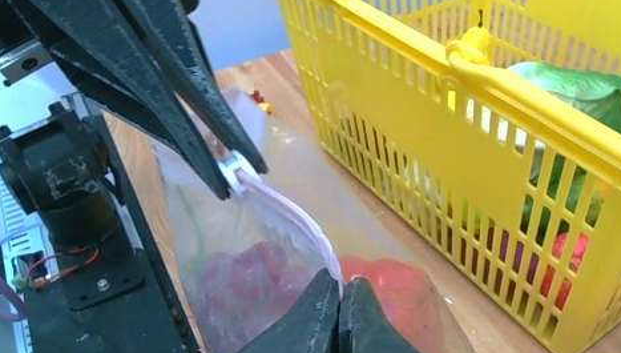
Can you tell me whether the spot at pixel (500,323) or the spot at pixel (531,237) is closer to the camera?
The spot at pixel (531,237).
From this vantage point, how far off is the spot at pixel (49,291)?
Approximately 55.9 cm.
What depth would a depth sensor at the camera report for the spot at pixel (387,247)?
Approximately 54.6 cm.
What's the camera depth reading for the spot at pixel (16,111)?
Approximately 49.7 cm.
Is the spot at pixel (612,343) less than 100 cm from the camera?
Yes.
